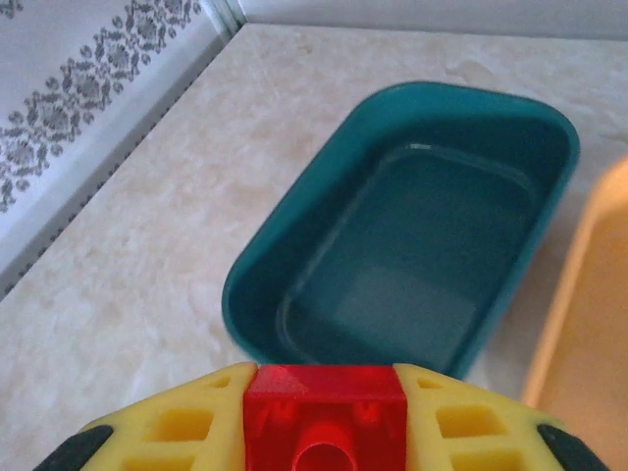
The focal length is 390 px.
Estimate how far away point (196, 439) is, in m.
0.069
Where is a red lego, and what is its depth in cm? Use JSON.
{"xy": [324, 400], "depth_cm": 6.8}
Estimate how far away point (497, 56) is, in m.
0.383
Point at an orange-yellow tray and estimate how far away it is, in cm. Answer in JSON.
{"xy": [589, 325], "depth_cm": 23.6}
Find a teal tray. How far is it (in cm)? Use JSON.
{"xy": [286, 246], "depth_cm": 30.1}
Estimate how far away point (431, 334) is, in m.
0.266
